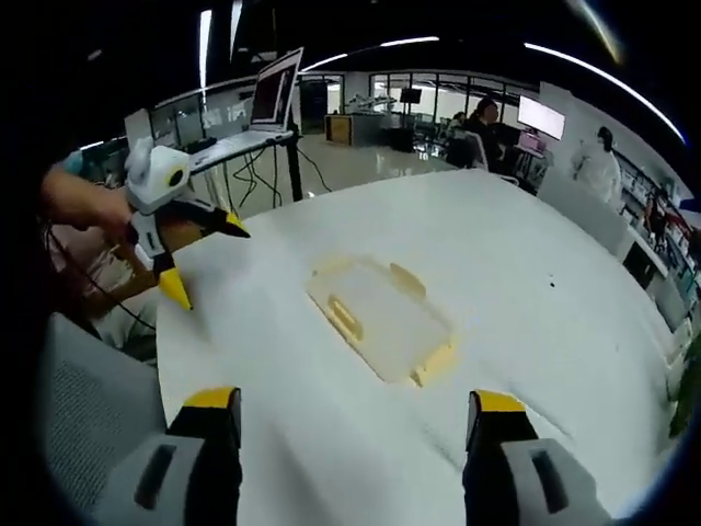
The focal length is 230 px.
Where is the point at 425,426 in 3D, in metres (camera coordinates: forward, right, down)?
(0.175, 0.067, 0.134)

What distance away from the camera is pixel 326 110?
4.715m

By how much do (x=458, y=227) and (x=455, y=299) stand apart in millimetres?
211

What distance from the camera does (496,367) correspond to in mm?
213

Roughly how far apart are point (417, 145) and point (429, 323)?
530.9cm

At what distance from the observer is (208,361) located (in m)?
0.217

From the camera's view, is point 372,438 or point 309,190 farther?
point 309,190

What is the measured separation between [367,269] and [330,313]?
9.9cm

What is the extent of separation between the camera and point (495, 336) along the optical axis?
0.244 meters

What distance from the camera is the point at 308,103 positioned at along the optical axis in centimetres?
453.4

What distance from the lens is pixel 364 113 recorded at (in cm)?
417.2

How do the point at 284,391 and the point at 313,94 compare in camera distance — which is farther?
the point at 313,94

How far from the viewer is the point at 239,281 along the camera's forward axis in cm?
31.2

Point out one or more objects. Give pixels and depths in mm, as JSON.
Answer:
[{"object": "stand", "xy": [383, 318], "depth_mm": 266}]

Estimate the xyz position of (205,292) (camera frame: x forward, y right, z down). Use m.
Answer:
(0.294, -0.219, 0.016)

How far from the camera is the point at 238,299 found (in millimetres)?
285

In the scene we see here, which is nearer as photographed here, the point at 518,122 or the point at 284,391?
the point at 284,391

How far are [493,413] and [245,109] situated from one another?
246.02 inches
